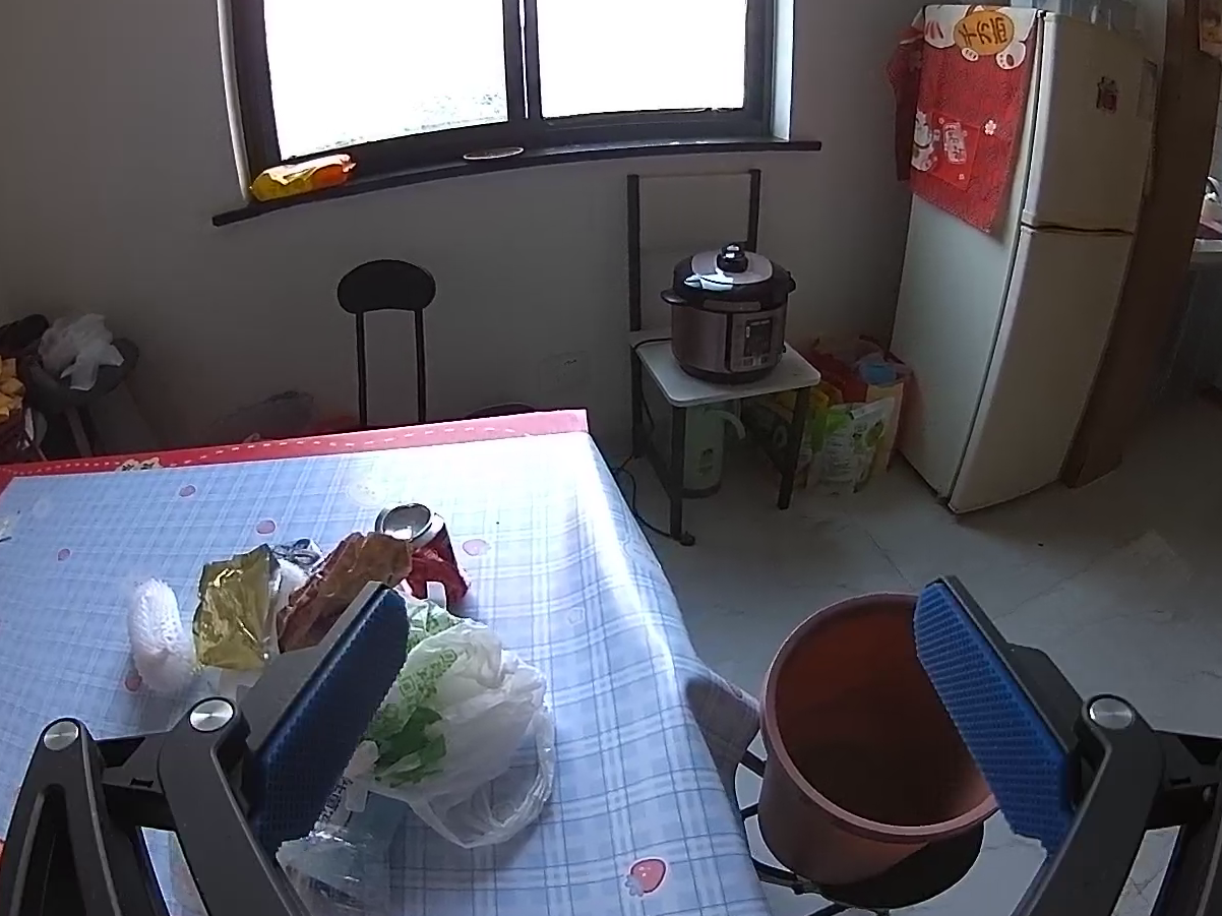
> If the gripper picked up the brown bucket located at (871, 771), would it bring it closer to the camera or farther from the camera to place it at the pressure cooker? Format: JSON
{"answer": "farther"}
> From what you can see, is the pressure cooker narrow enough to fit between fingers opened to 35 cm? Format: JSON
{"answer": true}
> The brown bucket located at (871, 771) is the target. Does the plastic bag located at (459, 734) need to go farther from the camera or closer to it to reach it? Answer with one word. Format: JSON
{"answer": "farther"}
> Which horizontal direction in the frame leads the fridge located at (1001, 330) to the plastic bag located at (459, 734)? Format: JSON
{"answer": "left"}
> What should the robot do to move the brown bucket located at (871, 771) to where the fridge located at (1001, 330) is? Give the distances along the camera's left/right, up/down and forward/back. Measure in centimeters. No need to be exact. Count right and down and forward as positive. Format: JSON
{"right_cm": 59, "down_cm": -59, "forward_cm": 75}
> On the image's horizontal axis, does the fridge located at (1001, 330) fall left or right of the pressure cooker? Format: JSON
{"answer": "right"}
